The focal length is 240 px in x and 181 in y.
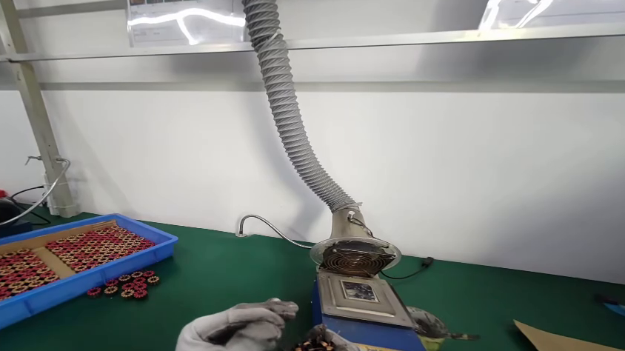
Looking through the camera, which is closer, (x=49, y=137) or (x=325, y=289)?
(x=325, y=289)

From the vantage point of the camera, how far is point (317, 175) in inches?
25.65

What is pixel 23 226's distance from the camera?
1.902 ft

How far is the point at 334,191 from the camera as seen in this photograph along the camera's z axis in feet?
2.19

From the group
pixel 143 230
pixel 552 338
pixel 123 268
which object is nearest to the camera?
pixel 123 268

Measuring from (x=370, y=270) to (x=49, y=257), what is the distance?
841 millimetres

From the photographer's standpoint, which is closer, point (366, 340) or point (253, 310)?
point (253, 310)

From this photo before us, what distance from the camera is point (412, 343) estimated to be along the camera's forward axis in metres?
0.35

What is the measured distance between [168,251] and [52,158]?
684mm

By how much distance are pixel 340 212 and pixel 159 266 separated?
1.762 feet

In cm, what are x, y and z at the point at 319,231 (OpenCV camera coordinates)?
(2.1, 27.2, 85.2)

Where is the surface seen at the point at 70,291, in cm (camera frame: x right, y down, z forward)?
(-49.3, 31.4, 34.1)

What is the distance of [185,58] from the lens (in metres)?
0.67

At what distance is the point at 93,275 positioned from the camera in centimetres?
38.5

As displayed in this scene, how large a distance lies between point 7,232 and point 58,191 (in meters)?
0.26

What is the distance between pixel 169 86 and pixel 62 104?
462 millimetres

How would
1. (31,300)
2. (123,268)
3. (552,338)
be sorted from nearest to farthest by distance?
(31,300) → (123,268) → (552,338)

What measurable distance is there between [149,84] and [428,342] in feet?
3.59

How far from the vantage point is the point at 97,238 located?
59.8 cm

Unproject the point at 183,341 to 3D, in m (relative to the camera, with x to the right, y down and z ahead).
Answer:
(-0.089, 0.158, 0.131)

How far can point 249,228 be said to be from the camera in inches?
33.01

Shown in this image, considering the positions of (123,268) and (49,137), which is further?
(49,137)

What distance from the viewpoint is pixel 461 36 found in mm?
596
